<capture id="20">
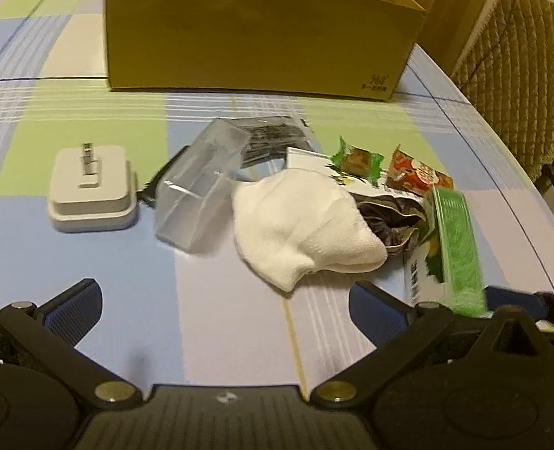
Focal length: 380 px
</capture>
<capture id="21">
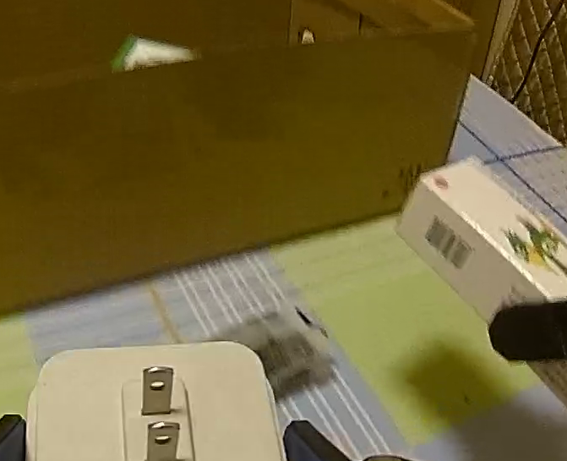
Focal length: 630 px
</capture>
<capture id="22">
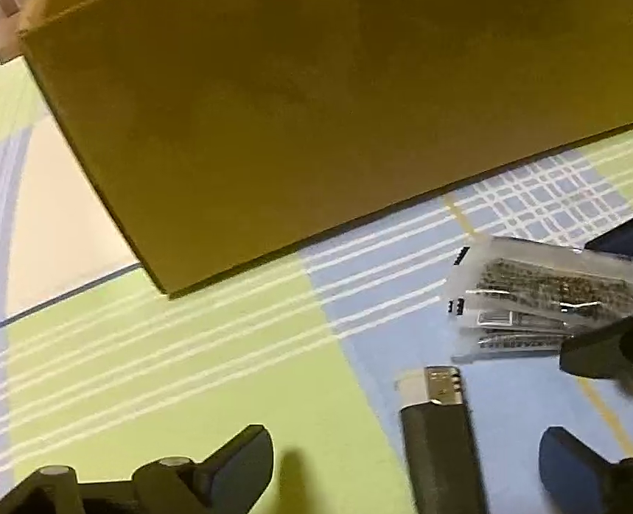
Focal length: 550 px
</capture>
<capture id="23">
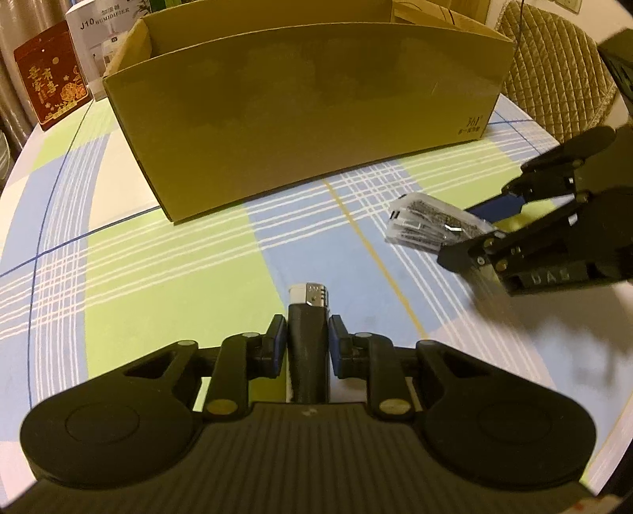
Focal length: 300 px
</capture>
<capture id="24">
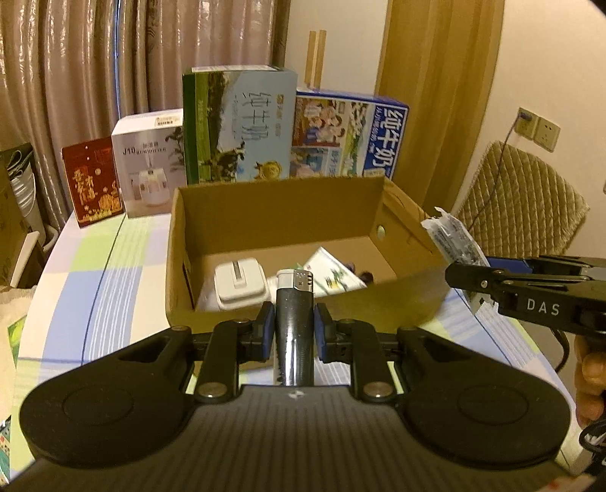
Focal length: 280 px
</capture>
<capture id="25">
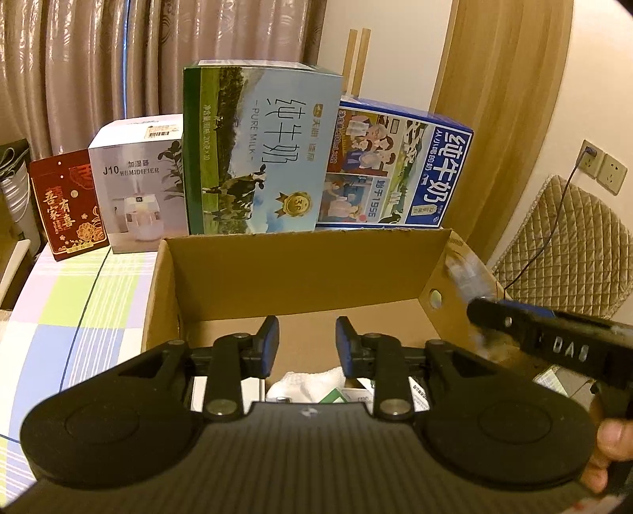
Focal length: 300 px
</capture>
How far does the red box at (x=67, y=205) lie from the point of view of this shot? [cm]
Roughly 32.5 centimeters

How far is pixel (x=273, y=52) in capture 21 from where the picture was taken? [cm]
Roughly 28.4 centimeters

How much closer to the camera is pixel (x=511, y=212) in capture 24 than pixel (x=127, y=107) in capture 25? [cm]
24.7 centimeters

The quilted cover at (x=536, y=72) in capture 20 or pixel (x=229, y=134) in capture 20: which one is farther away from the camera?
The quilted cover at (x=536, y=72) in capture 20

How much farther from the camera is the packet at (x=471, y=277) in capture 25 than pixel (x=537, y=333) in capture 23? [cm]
14.7 centimeters

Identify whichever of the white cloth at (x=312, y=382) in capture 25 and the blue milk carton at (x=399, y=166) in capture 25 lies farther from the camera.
The blue milk carton

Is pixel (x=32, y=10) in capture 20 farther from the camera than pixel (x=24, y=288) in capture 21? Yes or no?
Yes

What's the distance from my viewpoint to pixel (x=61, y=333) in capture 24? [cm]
Roughly 28.3 centimeters

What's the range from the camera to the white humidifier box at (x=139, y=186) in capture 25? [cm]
Roughly 34.5 centimeters

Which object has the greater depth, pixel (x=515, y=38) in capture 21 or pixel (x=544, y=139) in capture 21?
Pixel (x=515, y=38) in capture 21

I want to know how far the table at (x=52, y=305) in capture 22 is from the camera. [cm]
Roughly 24.1 centimeters

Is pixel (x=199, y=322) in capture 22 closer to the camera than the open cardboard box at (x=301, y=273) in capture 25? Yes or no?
Yes

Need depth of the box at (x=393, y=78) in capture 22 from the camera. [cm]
Roughly 18.4 centimeters

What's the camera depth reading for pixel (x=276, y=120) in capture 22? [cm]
Roughly 18.2 centimeters

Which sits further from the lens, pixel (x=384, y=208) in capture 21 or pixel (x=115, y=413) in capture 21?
Pixel (x=384, y=208) in capture 21

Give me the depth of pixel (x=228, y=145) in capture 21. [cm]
Roughly 30.7 centimeters

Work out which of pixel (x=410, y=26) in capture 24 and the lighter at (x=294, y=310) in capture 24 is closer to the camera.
The lighter at (x=294, y=310) in capture 24

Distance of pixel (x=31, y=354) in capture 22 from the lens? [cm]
Roughly 22.6 centimeters

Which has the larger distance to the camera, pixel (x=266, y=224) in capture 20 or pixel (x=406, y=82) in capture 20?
Pixel (x=406, y=82) in capture 20

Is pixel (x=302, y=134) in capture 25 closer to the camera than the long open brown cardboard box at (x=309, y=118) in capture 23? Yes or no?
No

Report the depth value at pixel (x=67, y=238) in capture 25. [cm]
Roughly 34.9 centimeters

